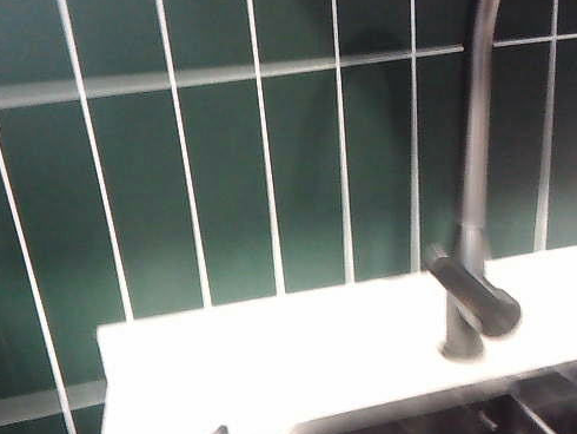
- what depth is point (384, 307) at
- Around 58.1cm.
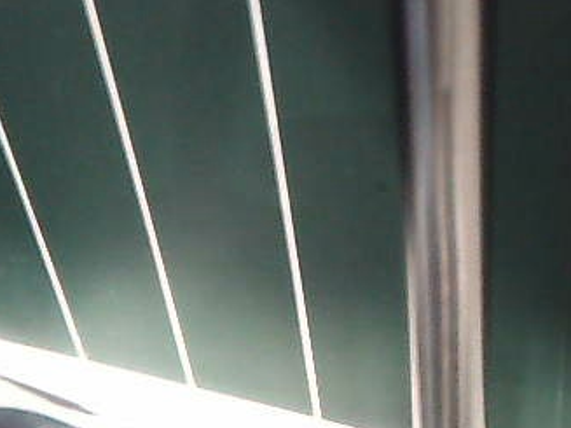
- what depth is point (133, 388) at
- Around 44.9cm.
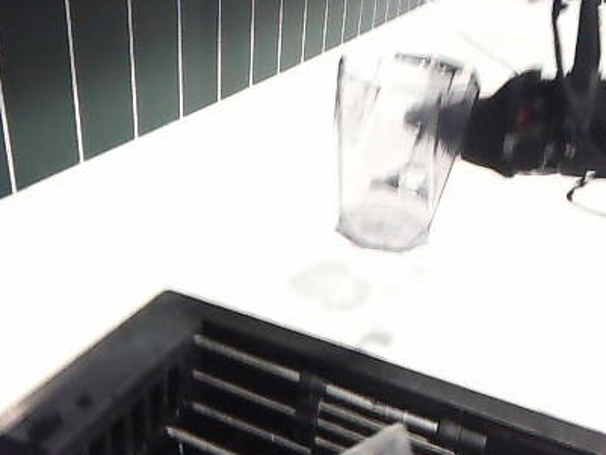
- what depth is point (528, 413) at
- Around 43.9cm.
